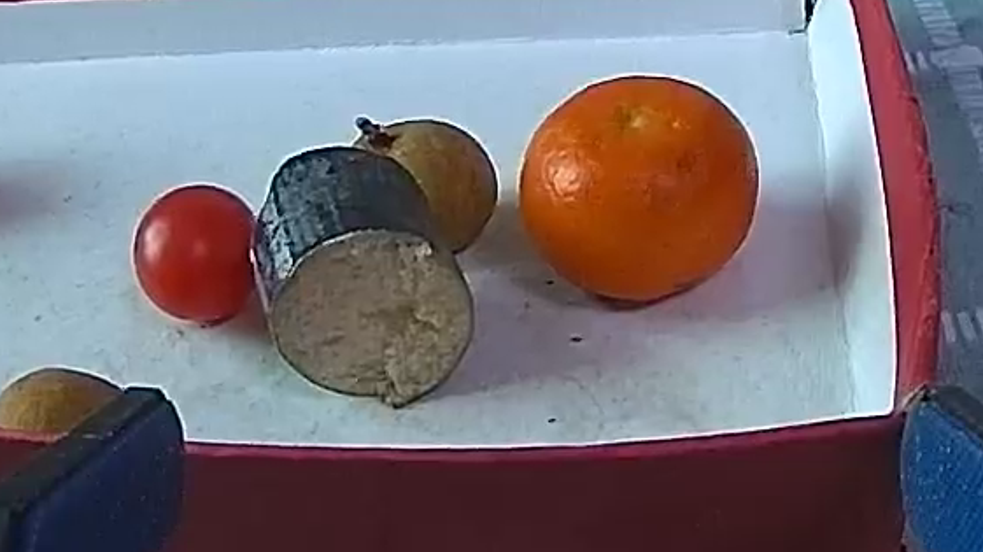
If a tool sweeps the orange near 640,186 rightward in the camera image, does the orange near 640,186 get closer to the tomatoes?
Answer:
no
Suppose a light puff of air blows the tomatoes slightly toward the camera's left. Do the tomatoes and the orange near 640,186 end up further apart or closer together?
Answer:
further apart
